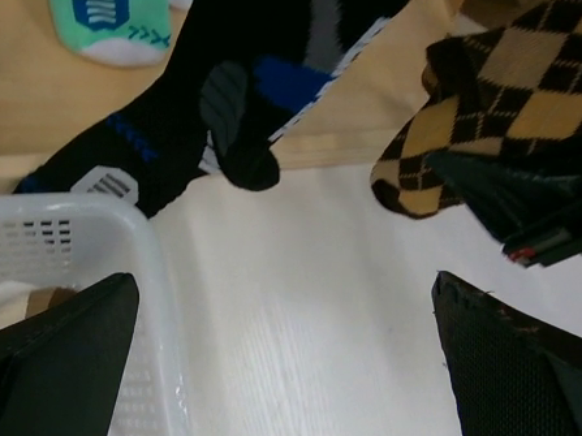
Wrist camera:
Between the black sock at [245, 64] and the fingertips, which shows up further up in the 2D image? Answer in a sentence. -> The black sock at [245, 64] is further up in the 2D image.
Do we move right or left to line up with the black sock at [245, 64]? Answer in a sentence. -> With respect to the fingers, the black sock at [245, 64] is located on the left.
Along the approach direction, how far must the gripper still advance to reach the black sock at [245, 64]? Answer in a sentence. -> Counting only the direction the gripper points, the black sock at [245, 64] is ahead of the jaw tips by 117 mm.
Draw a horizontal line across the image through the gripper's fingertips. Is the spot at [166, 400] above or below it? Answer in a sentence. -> In the image, the spot at [166, 400] is below the gripper's fingertips.
